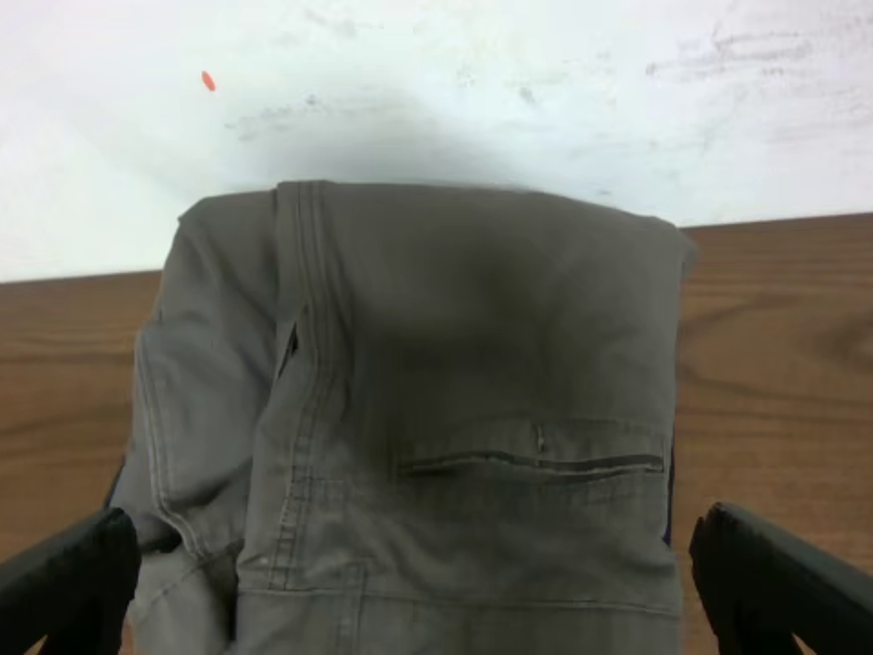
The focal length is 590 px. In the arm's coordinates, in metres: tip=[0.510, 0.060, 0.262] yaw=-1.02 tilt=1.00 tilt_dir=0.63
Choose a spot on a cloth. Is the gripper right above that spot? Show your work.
Cloth: pixel (395, 490)
Spot straight below the gripper: (466, 626)
Gap right in the picture ≈ -0.031 m
Gap up in the picture ≈ 0.058 m
Picture right, in the arm's axes = (cos(yaw), sin(yaw)) = (cos(-1.02), sin(-1.02)) = (0.523, -0.852)
Picture up, in the arm's axes = (-sin(yaw), cos(yaw)) = (0.852, 0.523)
Move = gap right * picture right + gap up * picture up = -0.031 * (0.523, -0.852) + 0.058 * (0.852, 0.523) = (0.033, 0.057) m
Target = tip + move = (0.510, 0.060) + (0.033, 0.057) = (0.543, 0.117) m
Length of the move = sqrt(0.033^2 + 0.057^2) = 0.066 m
Lined up (within 0.02 m)? 0.066 >= 0.02, so no
